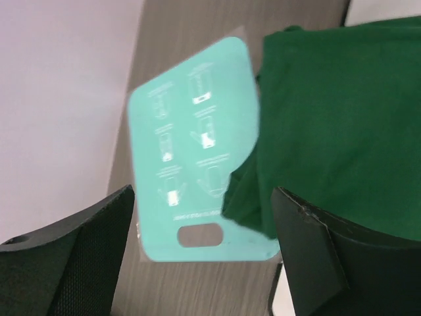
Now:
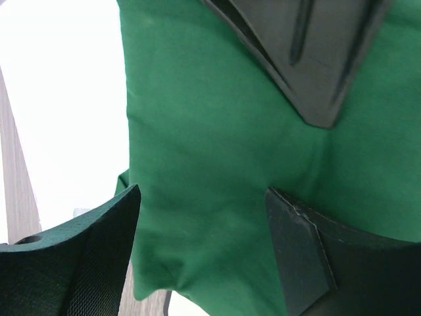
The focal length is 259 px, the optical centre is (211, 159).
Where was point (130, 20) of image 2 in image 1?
[275, 86]
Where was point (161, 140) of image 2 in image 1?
[292, 153]
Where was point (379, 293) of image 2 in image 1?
on the gripper
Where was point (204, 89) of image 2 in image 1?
[325, 121]
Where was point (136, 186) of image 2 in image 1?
on the gripper
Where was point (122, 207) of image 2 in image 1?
on the gripper
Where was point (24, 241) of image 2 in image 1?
on the gripper
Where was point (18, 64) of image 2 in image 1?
[146, 121]
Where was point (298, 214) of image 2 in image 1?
on the gripper
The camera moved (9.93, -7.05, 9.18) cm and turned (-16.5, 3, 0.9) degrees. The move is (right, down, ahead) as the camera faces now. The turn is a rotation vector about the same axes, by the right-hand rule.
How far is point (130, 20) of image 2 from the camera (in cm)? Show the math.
Same point in image 1: (275, 86)
Lens distortion: small
Corrected for the turn = (275, 86) rotated by (16.5, -3, -0.9) degrees = (267, -4)
Shift in x = 267 - 130 = 137 px
Pixels from centre = 267 - 211 = 56 px
Depth = (focal length * move right - pixels from centre * move ahead) / shift = (259 * 9.93 - 56 * 9.18) / 137 = (2571.87 - 514.08) / 137 = 2057.79 / 137 = 15.0 cm
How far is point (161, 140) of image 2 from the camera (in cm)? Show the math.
Same point in image 1: (292, 153)
Lens distortion: small
Corrected for the turn = (292, 153) rotated by (16.5, -3, -0.9) degrees = (280, 75)
Shift in x = 280 - 161 = 119 px
Pixels from centre = 280 - 211 = 69 px
Depth = (focal length * move right - pixels from centre * move ahead) / shift = (259 * 9.93 - 69 * 9.18) / 119 = (2571.87 - 633.42) / 119 = 1938.45 / 119 = 16.3 cm
